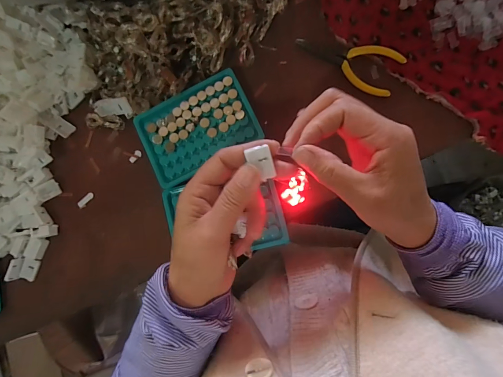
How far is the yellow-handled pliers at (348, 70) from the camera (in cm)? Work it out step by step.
Edges: (300, 47), (389, 90)
Physical size across the line of sight ≈ 11.4 cm
Apparent size = sqrt((389 - 300)^2 + (90 - 47)^2) = 99 px
Focal length ≈ 300 px
Depth = focal length * physical size / apparent size = 300 * 11.4 / 99 = 34.5 cm
